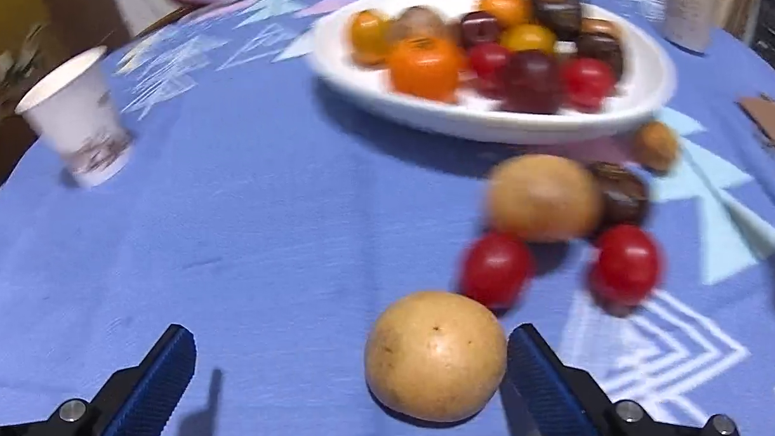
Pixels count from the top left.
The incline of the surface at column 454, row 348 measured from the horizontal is 19°.
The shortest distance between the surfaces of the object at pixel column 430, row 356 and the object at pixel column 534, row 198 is 3.3 centimeters.
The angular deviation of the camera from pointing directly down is 43°.
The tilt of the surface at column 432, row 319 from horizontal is 5°.
